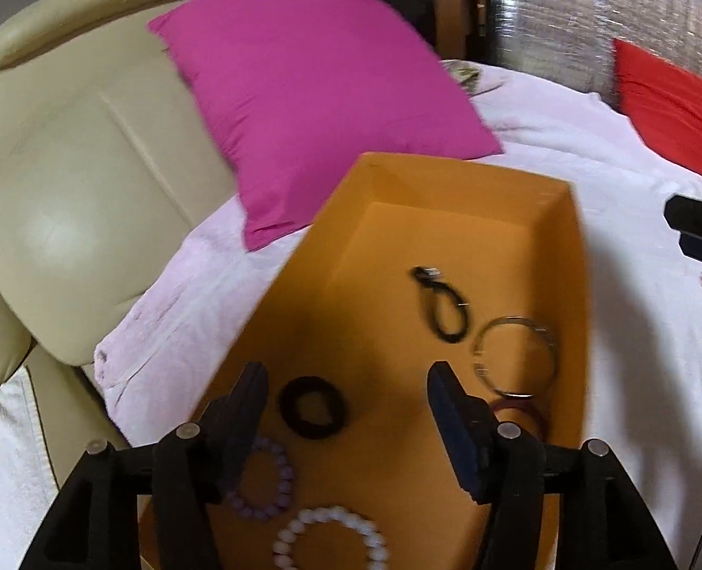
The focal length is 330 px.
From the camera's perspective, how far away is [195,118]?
32.1 centimetres

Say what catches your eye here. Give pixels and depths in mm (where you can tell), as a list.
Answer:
- orange cardboard tray [570, 302]: 185 mm
- black fabric hair band [312, 407]
- lilac bead bracelet [261, 482]
- dark red bangle [523, 407]

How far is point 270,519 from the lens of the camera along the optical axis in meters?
0.157

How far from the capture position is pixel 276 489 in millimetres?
170

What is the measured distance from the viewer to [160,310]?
28.4 centimetres

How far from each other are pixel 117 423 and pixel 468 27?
109.3 centimetres

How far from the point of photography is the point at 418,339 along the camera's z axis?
0.746 ft

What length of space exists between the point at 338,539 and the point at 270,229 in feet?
0.911

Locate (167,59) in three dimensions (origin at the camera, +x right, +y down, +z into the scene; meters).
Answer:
(-0.249, -0.308, 0.309)

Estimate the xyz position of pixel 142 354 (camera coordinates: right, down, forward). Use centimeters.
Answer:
(-20.0, 6.7, 26.2)

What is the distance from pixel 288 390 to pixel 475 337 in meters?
0.138

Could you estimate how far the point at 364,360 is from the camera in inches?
8.83

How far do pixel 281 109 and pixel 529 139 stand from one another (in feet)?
1.419

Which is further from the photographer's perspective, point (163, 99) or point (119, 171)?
point (163, 99)

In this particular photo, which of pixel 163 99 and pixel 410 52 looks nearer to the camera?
pixel 163 99

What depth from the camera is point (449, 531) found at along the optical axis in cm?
14.1

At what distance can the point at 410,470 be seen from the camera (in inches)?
6.68

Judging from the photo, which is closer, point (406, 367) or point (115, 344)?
point (406, 367)
